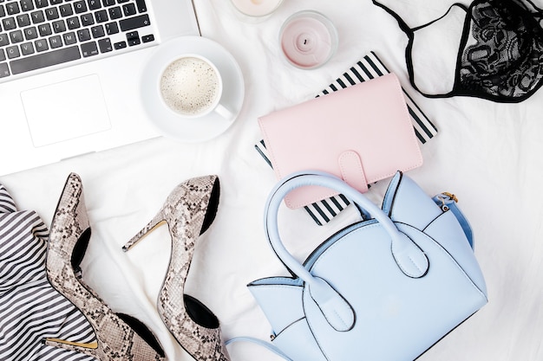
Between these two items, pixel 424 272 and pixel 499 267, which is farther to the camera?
pixel 499 267

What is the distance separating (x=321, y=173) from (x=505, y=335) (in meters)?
0.41

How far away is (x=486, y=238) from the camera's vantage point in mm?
775

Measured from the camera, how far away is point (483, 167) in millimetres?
767

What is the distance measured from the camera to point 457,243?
669mm

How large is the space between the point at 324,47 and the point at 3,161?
1.66 feet

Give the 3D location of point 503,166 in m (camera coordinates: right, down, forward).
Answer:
(0.36, -0.02, 0.77)

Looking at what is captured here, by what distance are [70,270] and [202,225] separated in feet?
0.64

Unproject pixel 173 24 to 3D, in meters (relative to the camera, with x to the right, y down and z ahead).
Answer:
(-0.14, -0.22, 0.70)

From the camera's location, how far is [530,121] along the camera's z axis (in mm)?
762

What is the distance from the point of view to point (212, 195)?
2.41 ft

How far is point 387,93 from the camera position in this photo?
71cm

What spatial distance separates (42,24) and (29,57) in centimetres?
5

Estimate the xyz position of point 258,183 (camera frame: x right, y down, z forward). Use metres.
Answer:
(-0.02, 0.01, 0.76)

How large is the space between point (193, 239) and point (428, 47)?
1.51 feet

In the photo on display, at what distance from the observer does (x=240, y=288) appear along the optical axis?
30.1 inches

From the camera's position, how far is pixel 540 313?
30.9 inches

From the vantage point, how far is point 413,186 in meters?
0.68

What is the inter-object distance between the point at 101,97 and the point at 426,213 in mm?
485
